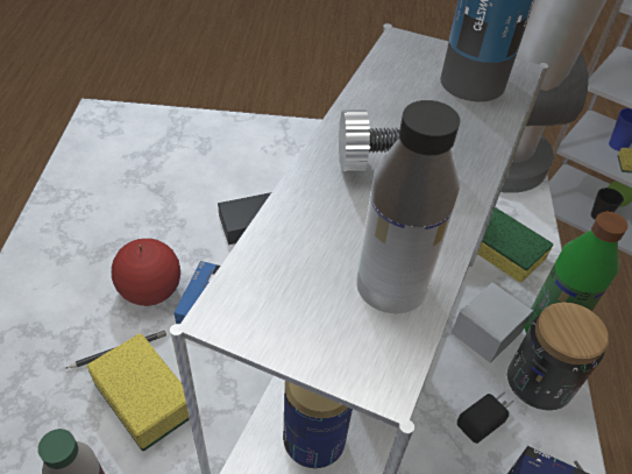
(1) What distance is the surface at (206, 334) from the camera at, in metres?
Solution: The surface at (206, 334) lies at roughly 0.413 m from the camera.
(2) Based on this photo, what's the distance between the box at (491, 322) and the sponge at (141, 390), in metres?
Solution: distance from the box at (491, 322) to the sponge at (141, 390) is roughly 0.397 m
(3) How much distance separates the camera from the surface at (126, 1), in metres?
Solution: The surface at (126, 1) sits 2.663 m from the camera.
